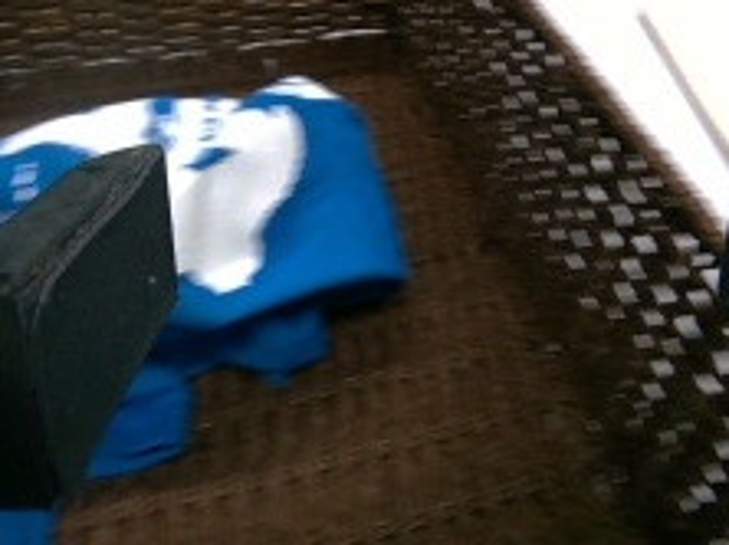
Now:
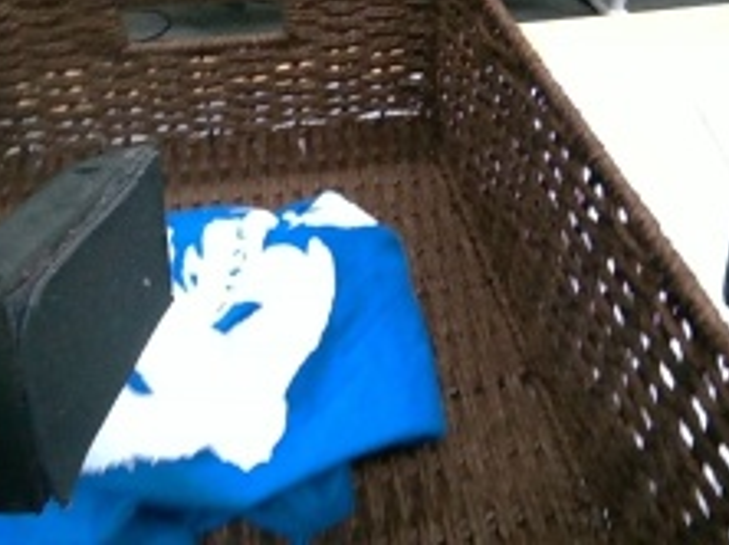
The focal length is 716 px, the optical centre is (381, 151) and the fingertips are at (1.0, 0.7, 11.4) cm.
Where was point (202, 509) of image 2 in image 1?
[182, 338]
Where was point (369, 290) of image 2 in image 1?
[335, 156]
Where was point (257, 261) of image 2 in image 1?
[230, 123]
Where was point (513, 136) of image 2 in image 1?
[475, 35]
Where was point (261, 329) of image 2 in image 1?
[235, 172]
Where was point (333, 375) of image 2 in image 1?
[304, 223]
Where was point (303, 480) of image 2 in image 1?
[276, 307]
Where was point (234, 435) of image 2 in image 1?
[212, 264]
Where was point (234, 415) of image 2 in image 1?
[211, 246]
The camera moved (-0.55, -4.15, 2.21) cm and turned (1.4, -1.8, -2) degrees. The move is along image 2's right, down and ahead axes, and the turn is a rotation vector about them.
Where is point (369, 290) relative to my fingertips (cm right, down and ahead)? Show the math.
Same point in image 1: (335, 156)
Lens distortion: small
Corrected for the turn = (335, 156) rotated by (-1.4, 1.8, 2) degrees = (357, 172)
Parallax in y = 172 - 290 = -118 px
Pixels from centre = 172 - 151 = 21 px
Depth = (focal length * move down - pixels from centre * move ahead) / parallax = (716 * (-4.15) - 21 * 2.21) / (-118) = (-2971.4 - 46.41) / (-118) = -3017.81 / (-118) = 25.6 cm
Right of the camera = (x - centre x) * depth / focal length = (369 - 381) * 25.6 / 716 = -0.4 cm
Down from the camera = (y - centre y) * depth / focal length = (290 - 151) * 25.6 / 716 = 5.0 cm
From the fingertips = (right, down, depth) - fingertips = (-0.4, 5.0, 25.6) - (1.0, 0.7, 11.4) = (-1.4, 4.3, 14.2) cm
If I closed now, would that point be between the fingertips? no
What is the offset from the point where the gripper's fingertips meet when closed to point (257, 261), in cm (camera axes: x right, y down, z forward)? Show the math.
Same point in image 1: (230, 123)
Lens distortion: small
Corrected for the turn = (230, 123) rotated by (-1.4, 1.8, 2) degrees = (254, 136)
Parallax in y = 136 - 261 = -125 px
Pixels from centre = 136 - 151 = -15 px
Depth = (focal length * move down - pixels from centre * move ahead) / parallax = (716 * (-4.15) - (-15) * 2.21) / (-125) = (-2971.4 - (-33.15)) / (-125) = -2938.25 / (-125) = 23.5 cm
Right of the camera = (x - centre x) * depth / focal length = (257 - 381) * 23.5 / 716 = -4.1 cm
Down from the camera = (y - centre y) * depth / focal length = (261 - 151) * 23.5 / 716 = 3.6 cm
From the fingertips = (right, down, depth) - fingertips = (-4.1, 3.6, 23.5) - (1.0, 0.7, 11.4) = (-5.1, 2.9, 12.1) cm
If I closed now, would that point be between the fingertips? no
